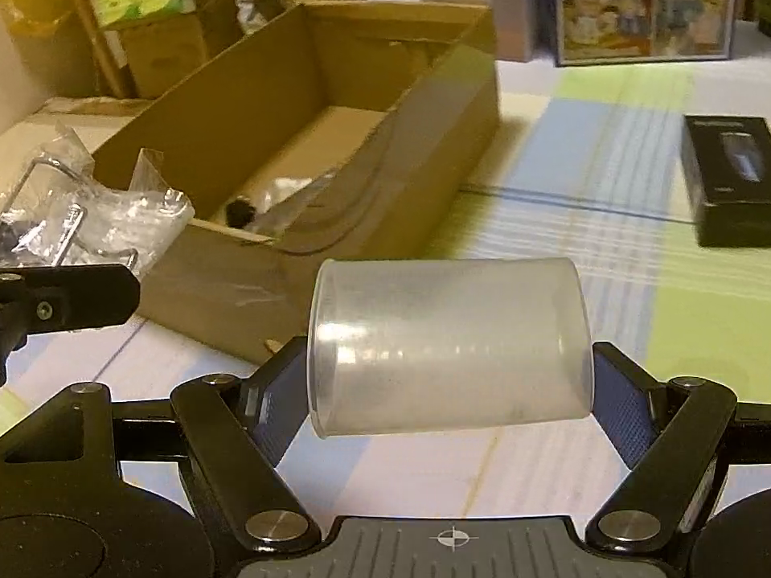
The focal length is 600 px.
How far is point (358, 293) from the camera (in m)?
0.139
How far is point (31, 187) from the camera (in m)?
0.189
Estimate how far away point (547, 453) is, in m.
0.321
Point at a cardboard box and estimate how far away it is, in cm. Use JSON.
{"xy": [276, 111], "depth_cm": 58.9}
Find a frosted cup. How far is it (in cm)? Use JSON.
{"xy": [415, 346], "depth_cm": 13.2}
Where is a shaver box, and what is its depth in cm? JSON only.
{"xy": [741, 190], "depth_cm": 41.9}
